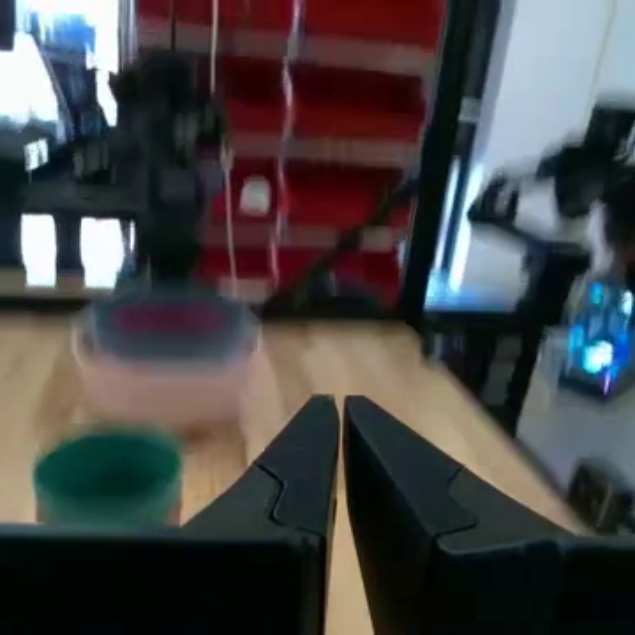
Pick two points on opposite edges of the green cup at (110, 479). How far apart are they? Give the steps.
Real span ≈ 7.4 cm
Edge pixels: (34, 479), (180, 479)
Span in pixels = 180 − 34 = 146 px
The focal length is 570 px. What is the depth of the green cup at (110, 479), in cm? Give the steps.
Distance = focal length × real span / span in pixels = 570 × 7.4 / 146 = 28.9 cm
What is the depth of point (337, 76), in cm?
223.3
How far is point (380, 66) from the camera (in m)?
2.211
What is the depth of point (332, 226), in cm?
227.0
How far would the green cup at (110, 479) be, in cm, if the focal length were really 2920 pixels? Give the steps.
Distance = focal length × real span / span in pixels = 2920 × 7.4 / 146 = 148.0 cm
